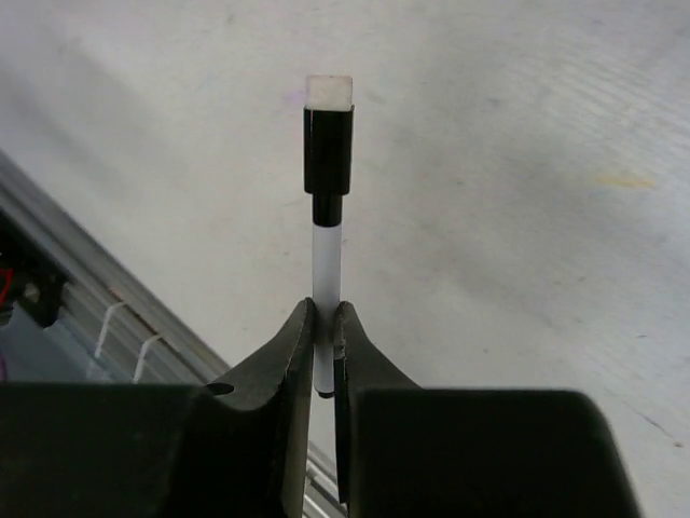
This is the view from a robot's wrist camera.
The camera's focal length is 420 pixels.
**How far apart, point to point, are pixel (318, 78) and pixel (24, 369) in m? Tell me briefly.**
The distance from pixel (318, 78) to pixel (24, 369) is 0.510 m.

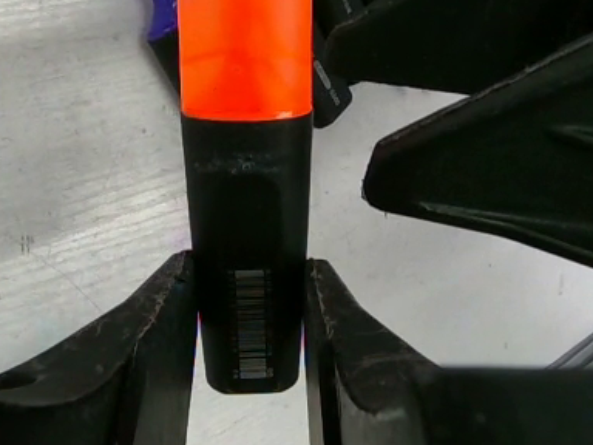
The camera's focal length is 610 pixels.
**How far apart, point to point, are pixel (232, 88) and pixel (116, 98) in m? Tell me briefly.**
The distance from pixel (232, 88) to pixel (116, 98) is 0.112 m.

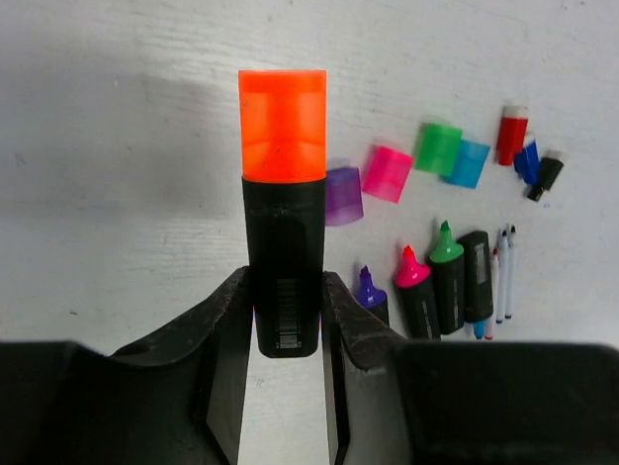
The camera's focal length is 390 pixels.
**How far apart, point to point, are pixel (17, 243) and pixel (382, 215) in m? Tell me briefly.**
The distance from pixel (17, 243) to pixel (382, 215) is 0.205 m.

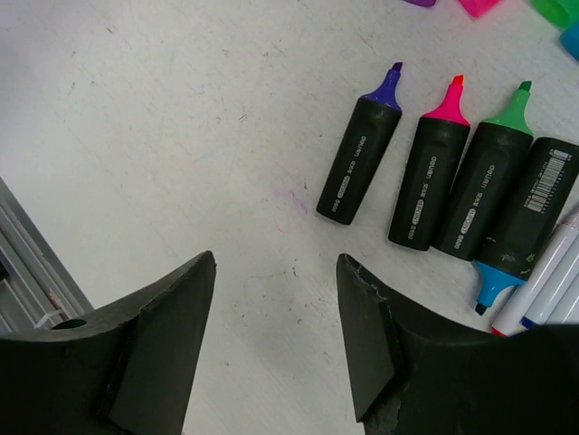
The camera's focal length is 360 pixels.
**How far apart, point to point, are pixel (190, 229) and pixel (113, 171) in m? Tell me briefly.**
The distance from pixel (190, 229) to pixel (113, 171) is 0.086 m.

